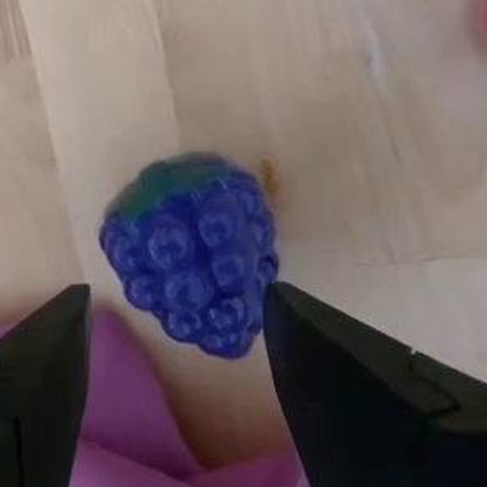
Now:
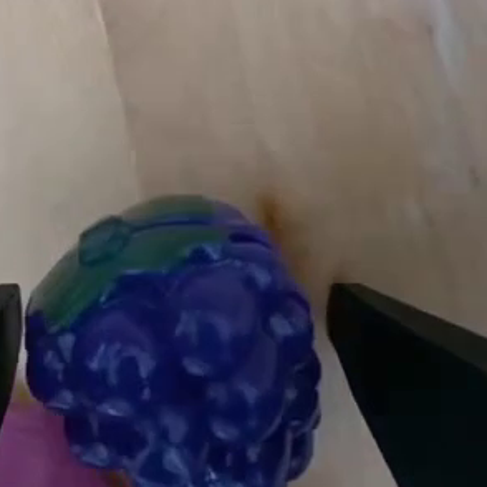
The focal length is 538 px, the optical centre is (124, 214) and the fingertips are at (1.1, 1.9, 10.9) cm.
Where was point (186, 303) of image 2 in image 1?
[206, 208]
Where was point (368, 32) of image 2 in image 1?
[331, 59]
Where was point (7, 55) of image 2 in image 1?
[92, 63]
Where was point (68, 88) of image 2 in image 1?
[135, 87]
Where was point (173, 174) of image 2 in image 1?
[204, 145]
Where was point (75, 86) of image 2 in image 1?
[139, 86]
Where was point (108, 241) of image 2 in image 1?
[158, 173]
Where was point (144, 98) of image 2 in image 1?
[187, 95]
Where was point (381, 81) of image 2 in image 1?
[339, 89]
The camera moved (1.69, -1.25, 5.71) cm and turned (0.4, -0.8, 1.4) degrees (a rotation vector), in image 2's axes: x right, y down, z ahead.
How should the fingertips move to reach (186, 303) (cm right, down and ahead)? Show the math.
Same point in image 1: (206, 208)
Lens distortion: small
Corrected for the turn = (206, 208) rotated by (-0.4, 0.8, -1.4) degrees = (214, 210)
Parallax in y = 210 - 303 = -93 px
Pixels from centre = 210 - 214 = -4 px
Depth = (focal length × move down - pixels from centre × move ahead) / parallax = (538 × (-1.25) - (-4) × 5.71) / (-93) = (-672.5 - (-22.84)) / (-93) = -649.66 / (-93) = 7.0 cm
Right of the camera = (x - centre x) × depth / focal length = (186 - 124) × 7.0 / 538 = 0.8 cm
Down from the camera = (y - centre y) × depth / focal length = (303 - 214) × 7.0 / 538 = 1.2 cm
Offset = (right, down, depth) - fingertips = (0.8, 1.2, 7.0) - (1.1, 1.9, 10.9) = (-0.3, -0.7, -3.9) cm
Between the fingers? no
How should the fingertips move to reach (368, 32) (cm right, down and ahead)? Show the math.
Same point in image 1: (331, 59)
Lens distortion: small
Corrected for the turn = (331, 59) rotated by (-0.4, 0.8, -1.4) degrees = (335, 57)
Parallax in x = 335 - 368 = -33 px
Pixels from centre = 335 - 124 = 211 px
Depth = (focal length × move right - pixels from centre × move ahead) / parallax = (538 × 1.69 - 211 × 5.71) / (-33) = (909.22 - 1204.81) / (-33) = -295.59 / (-33) = 9.0 cm
Right of the camera = (x - centre x) × depth / focal length = (368 - 124) × 9.0 / 538 = 4.1 cm
Down from the camera = (y - centre y) × depth / focal length = (32 - 214) × 9.0 / 538 = -3.0 cm
Offset = (right, down, depth) - fingertips = (4.1, -3.0, 9.0) - (1.1, 1.9, 10.9) = (3.0, -4.9, -1.9) cm
Between the fingers? no
